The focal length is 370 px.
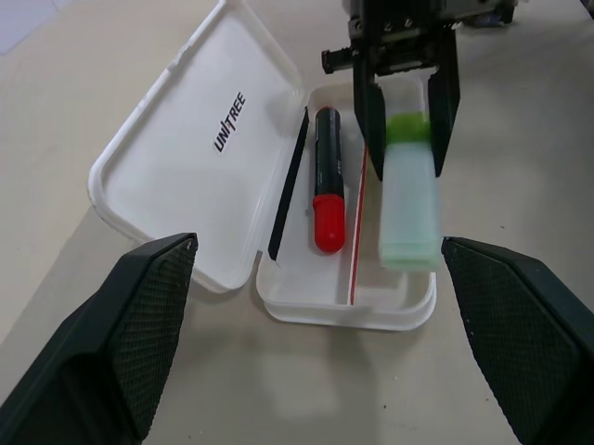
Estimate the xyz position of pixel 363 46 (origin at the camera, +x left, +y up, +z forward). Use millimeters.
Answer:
(-37, 98, 199)

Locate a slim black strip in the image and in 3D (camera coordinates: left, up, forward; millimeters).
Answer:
(288, 200), at (5, 16, 240)

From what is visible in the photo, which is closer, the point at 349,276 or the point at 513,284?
the point at 513,284

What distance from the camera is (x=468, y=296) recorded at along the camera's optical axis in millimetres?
90

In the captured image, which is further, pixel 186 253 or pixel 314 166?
pixel 314 166

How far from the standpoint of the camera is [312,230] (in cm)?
22.2

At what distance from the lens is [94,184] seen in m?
0.150

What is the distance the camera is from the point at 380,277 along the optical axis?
0.630ft

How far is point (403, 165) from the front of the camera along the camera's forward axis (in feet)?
0.639

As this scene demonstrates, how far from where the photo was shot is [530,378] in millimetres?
67

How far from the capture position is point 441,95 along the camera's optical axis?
0.621 feet

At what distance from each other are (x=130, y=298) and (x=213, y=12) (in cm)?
21.4

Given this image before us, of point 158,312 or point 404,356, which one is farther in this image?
point 404,356

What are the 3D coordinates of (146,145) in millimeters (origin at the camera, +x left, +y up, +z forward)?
(70, 38, 171)

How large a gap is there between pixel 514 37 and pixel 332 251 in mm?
266

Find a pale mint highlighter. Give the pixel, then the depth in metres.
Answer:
[410,208], 0.179 metres

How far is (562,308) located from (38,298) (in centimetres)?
30.1

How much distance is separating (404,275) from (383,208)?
0.037 meters

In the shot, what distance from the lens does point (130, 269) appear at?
7.2 cm

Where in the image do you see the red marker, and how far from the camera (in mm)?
[328,175], 229 mm
